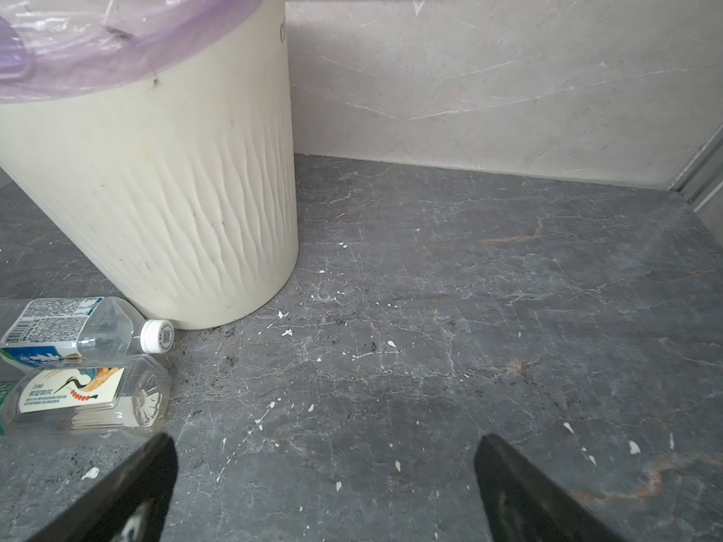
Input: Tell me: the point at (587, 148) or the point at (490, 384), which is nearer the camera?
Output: point at (490, 384)
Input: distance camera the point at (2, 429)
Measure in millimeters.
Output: 213
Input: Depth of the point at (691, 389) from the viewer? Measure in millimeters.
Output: 318
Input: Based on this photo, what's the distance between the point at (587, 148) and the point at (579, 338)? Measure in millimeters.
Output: 333
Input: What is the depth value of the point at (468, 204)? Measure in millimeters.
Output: 483
